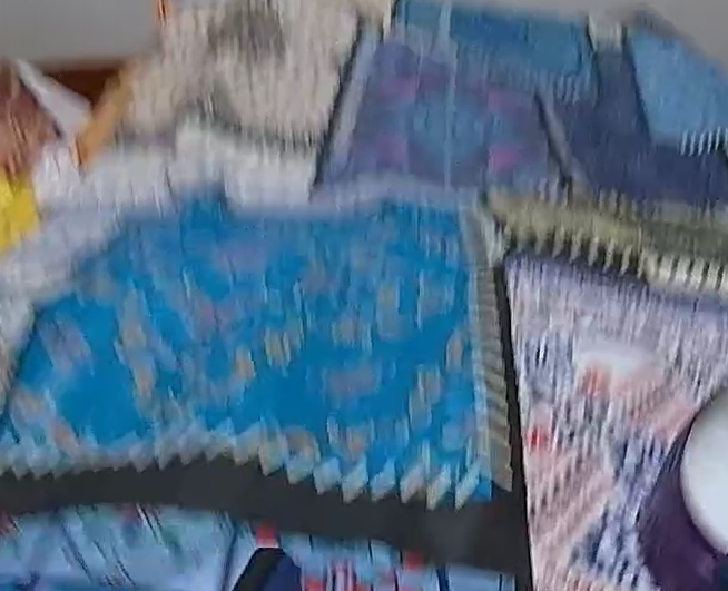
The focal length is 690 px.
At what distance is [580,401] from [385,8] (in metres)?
0.616

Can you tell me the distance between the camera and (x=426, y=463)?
24.1 centimetres

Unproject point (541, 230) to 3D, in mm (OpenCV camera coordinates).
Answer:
(97, -37, 369)

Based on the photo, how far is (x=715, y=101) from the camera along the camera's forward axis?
2.353 ft

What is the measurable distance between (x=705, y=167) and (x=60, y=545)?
673mm

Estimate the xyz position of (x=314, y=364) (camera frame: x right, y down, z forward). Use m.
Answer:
(-0.021, 0.028, 0.282)

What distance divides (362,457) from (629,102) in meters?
0.628

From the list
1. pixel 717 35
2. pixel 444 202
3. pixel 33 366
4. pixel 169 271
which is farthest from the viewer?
pixel 717 35

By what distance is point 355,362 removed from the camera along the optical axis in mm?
289

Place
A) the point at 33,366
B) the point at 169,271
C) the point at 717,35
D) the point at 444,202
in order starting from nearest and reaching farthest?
the point at 33,366
the point at 169,271
the point at 444,202
the point at 717,35

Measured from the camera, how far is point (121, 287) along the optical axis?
30.4 cm

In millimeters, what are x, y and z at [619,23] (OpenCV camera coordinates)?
(317, -369, 810)

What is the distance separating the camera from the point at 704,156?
656mm

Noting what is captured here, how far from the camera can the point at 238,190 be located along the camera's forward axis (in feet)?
1.614

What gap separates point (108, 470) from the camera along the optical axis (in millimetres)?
227

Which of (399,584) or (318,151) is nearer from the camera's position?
(399,584)

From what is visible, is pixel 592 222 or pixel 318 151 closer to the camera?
pixel 592 222

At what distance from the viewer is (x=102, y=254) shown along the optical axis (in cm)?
34.2

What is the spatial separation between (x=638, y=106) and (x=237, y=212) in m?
0.496

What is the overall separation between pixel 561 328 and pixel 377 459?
0.113 m

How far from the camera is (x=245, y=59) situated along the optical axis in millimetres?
591

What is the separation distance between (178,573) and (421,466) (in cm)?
9.7

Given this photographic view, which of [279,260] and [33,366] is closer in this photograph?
[33,366]
